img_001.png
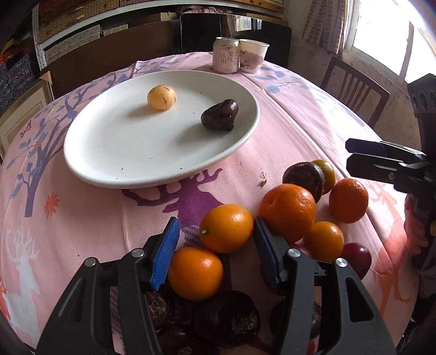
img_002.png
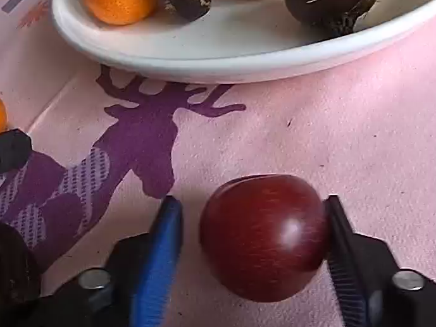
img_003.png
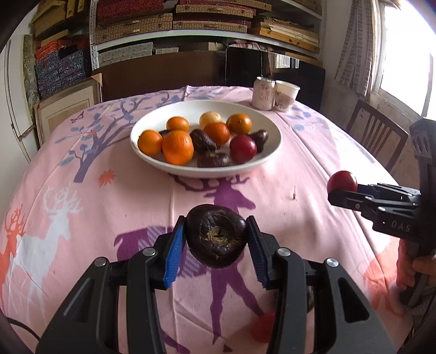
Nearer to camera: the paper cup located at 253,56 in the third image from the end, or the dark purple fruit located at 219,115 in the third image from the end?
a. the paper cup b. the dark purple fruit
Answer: b
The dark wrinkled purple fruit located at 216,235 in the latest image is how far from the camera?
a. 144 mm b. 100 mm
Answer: b
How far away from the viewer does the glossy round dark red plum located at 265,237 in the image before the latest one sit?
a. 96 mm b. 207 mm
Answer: a
